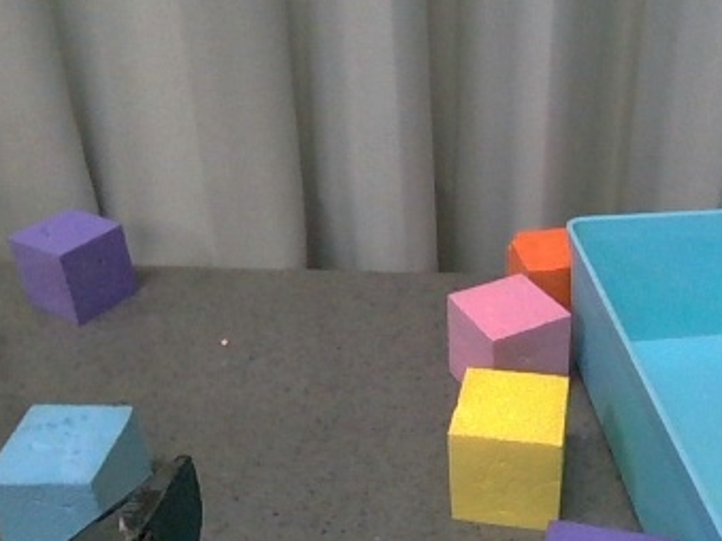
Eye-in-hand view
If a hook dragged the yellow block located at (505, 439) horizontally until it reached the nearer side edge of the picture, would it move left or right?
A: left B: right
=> B
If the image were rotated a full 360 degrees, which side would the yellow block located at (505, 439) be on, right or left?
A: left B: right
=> B
